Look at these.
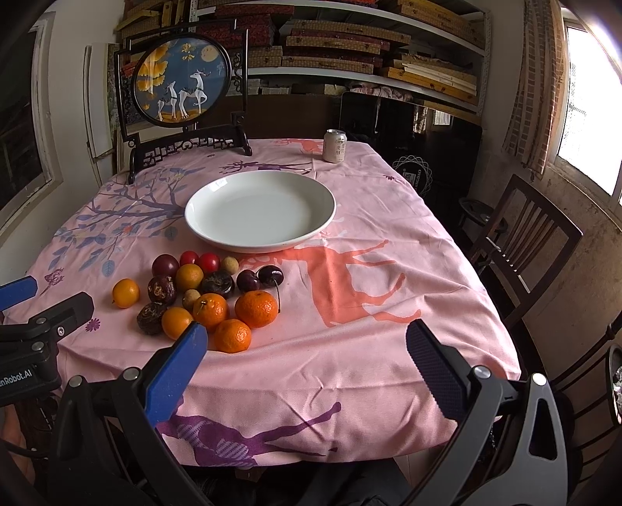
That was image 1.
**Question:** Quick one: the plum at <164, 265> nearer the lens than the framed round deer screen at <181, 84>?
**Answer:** Yes

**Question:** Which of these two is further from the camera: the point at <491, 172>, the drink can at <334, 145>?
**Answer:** point at <491, 172>

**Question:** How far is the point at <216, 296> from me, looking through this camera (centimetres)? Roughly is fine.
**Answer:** 24

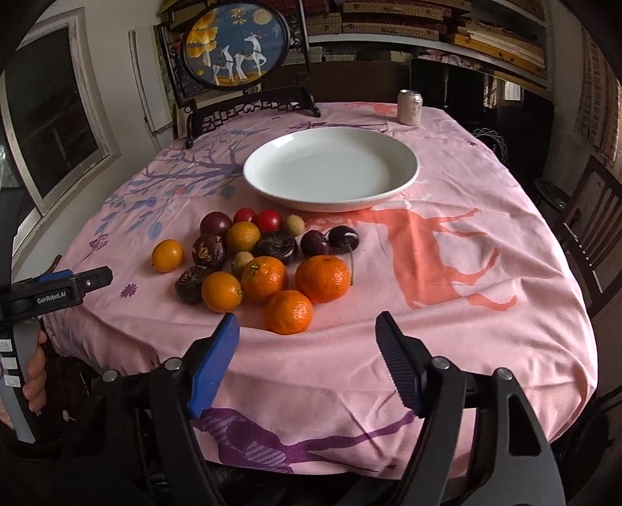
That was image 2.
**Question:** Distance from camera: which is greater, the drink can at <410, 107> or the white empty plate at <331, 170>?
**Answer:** drink can

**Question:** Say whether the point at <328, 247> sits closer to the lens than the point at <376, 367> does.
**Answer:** No

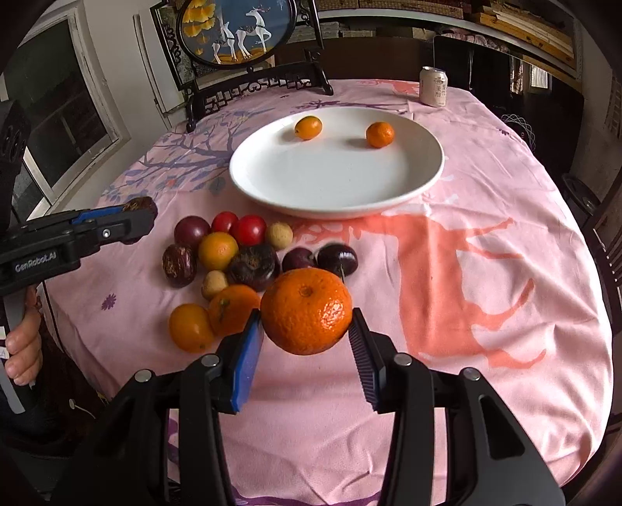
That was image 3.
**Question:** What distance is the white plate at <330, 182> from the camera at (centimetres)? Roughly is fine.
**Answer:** 25

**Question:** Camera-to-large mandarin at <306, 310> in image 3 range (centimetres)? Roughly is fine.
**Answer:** 10

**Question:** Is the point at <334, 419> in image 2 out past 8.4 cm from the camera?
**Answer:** Yes

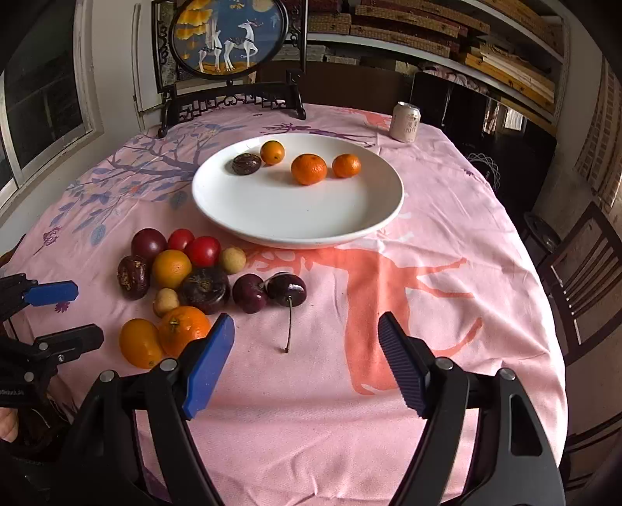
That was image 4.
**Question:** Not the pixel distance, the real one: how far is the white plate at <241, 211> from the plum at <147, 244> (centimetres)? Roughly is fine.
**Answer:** 11

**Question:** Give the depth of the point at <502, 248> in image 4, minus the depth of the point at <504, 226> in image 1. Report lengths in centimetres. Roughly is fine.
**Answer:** -82

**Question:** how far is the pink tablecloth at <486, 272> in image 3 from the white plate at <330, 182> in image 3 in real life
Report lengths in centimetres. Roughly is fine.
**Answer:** 18

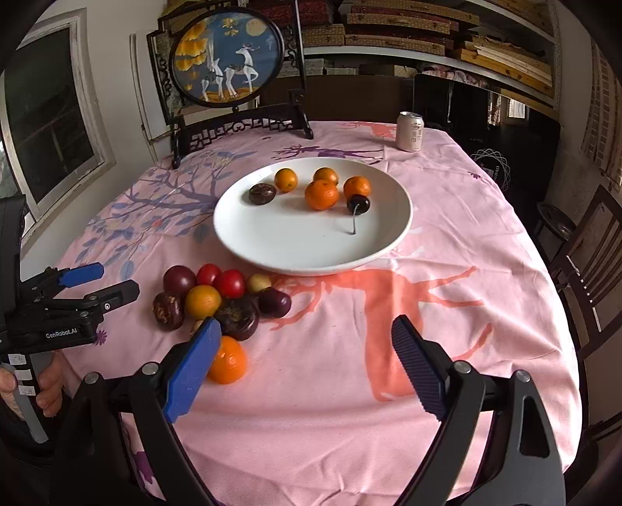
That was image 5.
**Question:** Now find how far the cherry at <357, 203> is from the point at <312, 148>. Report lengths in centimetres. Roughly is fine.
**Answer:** 28

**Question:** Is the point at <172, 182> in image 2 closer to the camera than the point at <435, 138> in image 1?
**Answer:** Yes

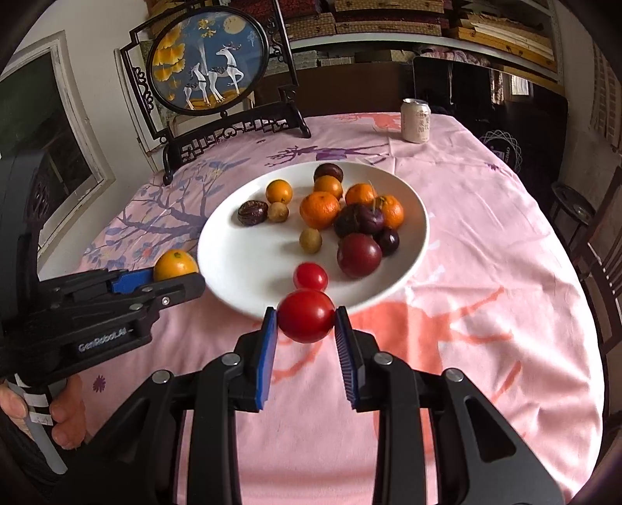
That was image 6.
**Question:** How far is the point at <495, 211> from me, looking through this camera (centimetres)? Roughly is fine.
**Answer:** 24

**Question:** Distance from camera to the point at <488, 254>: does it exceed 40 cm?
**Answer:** No

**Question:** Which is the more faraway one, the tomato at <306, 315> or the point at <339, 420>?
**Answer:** point at <339, 420>

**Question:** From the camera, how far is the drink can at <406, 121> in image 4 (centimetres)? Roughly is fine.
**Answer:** 44

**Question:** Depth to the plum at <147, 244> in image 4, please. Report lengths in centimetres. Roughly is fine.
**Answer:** 19

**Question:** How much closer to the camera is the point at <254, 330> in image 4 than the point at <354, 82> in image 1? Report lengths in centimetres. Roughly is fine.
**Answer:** 100

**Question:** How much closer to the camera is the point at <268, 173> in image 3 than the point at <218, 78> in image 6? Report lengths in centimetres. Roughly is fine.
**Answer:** 15

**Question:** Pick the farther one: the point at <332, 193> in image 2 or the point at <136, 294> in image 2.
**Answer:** point at <332, 193> in image 2

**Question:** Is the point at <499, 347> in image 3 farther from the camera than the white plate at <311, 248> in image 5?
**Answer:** No

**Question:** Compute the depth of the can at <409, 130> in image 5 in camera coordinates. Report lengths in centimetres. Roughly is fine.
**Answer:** 45

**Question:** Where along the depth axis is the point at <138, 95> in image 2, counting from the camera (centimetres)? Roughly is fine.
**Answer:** 97

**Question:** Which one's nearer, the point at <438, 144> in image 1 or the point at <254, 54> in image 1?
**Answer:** point at <254, 54> in image 1

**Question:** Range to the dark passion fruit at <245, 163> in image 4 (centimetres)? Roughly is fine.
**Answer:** 30

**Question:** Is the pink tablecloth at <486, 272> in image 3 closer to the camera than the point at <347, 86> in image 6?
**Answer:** Yes

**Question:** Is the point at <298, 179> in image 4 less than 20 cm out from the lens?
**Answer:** No

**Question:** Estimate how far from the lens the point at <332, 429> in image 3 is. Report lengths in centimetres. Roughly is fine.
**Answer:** 11

